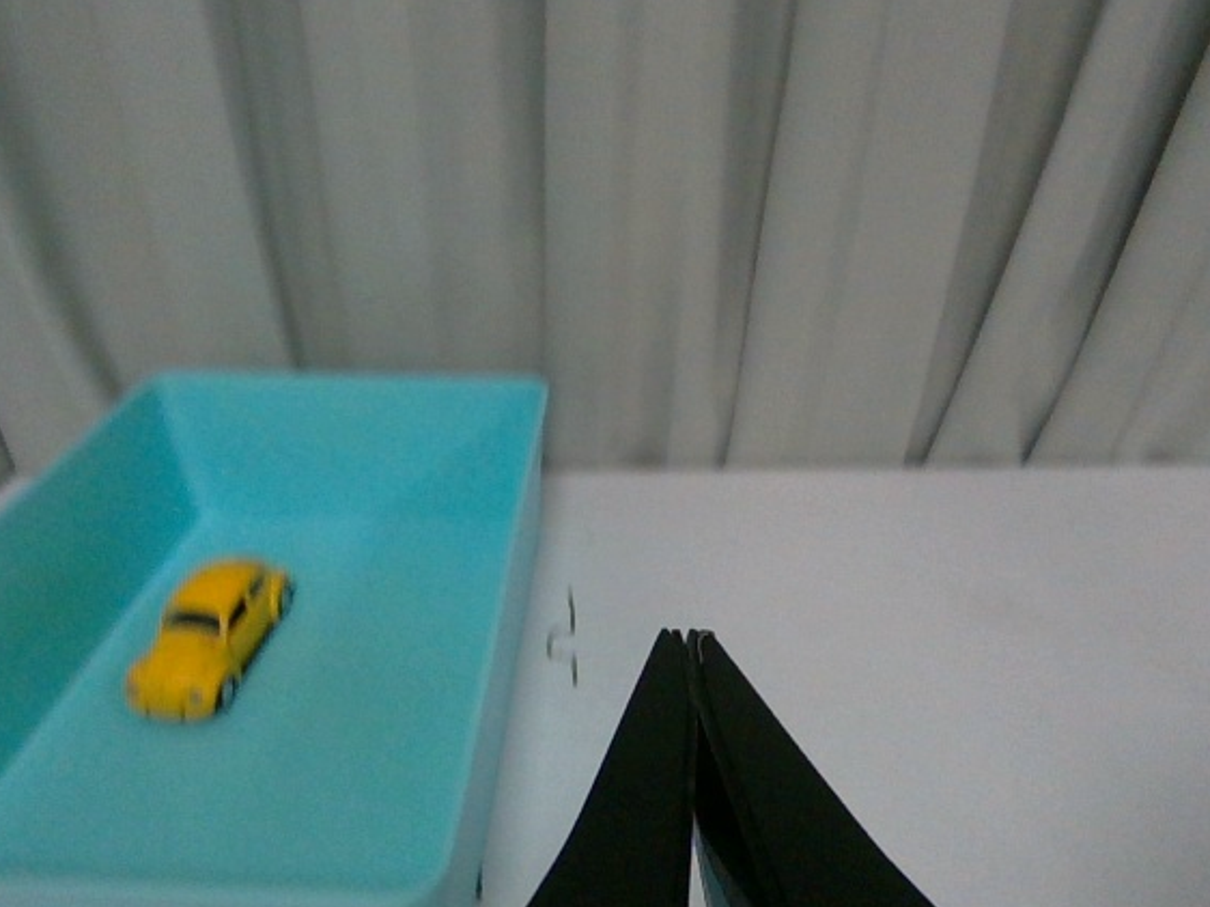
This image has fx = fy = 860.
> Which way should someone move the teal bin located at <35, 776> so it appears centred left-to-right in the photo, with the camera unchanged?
right
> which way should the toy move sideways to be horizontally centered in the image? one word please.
right
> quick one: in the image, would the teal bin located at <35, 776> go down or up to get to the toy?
up
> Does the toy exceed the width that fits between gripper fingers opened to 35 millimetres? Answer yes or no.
Yes
